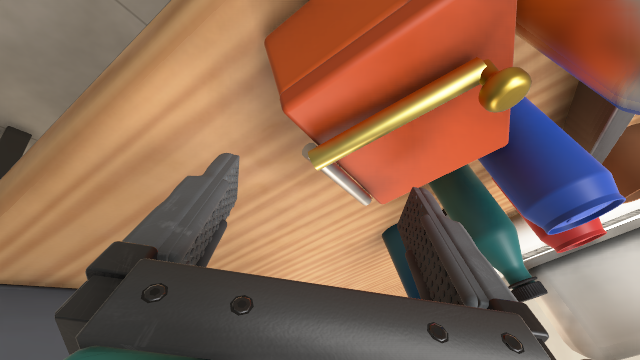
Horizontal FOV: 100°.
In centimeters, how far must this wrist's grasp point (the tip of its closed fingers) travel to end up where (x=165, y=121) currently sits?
10.3

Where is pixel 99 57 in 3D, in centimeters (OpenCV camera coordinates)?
(-64.1, -35.6, 79.0)

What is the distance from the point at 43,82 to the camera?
2.634 ft

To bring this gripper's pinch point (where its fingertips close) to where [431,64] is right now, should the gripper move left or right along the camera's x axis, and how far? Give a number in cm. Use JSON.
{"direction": "right", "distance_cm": 4.1}

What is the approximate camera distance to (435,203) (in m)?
0.136

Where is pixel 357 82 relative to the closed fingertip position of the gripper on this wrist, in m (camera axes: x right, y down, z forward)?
(0.012, -0.044, -0.050)

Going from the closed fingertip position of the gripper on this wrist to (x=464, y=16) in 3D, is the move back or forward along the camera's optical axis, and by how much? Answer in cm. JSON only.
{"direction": "back", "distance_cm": 6.1}

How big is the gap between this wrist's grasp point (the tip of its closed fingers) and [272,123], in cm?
6.5

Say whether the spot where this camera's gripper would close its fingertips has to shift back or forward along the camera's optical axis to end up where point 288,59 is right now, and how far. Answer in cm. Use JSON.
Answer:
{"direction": "back", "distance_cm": 3.6}

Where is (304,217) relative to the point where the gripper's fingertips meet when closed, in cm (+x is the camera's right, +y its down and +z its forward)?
(-1.9, 3.5, 15.1)

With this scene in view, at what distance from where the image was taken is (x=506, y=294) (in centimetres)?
8.8

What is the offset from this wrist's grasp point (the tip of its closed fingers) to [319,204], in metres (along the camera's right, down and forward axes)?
(-0.002, 0.019, 0.137)

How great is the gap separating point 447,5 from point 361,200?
0.109 metres

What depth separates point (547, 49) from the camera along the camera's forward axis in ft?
0.382

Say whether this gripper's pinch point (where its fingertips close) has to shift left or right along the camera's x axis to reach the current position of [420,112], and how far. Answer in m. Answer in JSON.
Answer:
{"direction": "right", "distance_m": 0.038}

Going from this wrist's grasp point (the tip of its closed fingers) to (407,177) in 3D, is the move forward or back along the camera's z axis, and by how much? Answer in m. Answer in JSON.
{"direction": "forward", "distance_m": 0.019}

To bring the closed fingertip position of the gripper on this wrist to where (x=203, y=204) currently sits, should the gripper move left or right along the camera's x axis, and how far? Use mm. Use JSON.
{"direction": "left", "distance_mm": 45}

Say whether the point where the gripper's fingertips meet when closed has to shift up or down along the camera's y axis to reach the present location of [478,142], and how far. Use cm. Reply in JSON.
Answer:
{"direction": "up", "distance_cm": 2.9}

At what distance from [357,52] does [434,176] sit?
113 millimetres

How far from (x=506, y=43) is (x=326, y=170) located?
0.293ft
